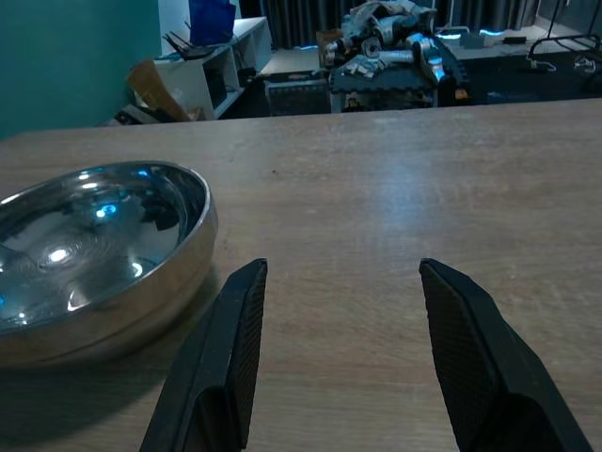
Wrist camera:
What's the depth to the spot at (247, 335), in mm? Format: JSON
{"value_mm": 79}
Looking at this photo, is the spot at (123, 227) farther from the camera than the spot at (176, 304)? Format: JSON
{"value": true}
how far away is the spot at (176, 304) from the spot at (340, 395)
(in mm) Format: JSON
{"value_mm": 97}
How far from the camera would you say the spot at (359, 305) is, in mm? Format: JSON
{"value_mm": 220}
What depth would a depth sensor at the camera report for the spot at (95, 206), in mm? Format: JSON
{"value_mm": 273}
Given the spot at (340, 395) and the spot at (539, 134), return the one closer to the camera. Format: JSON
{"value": "spot at (340, 395)"}
